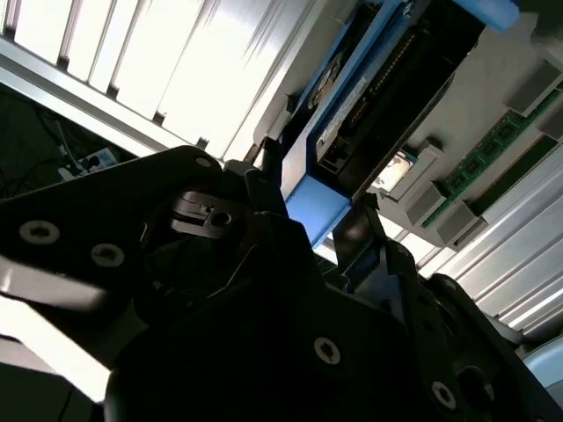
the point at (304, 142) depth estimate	5.7 in
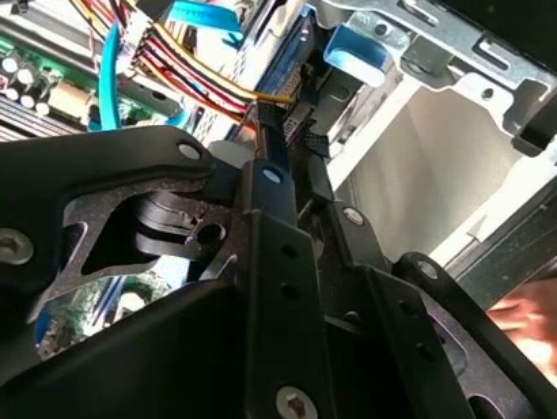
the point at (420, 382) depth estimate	3.2 in
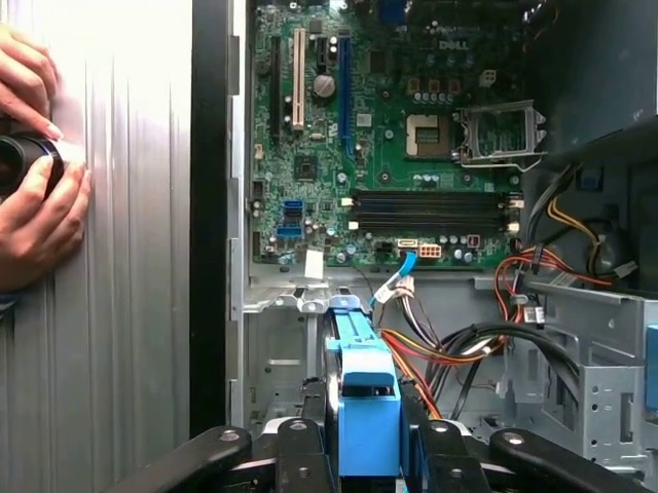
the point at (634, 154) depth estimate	12.9 in
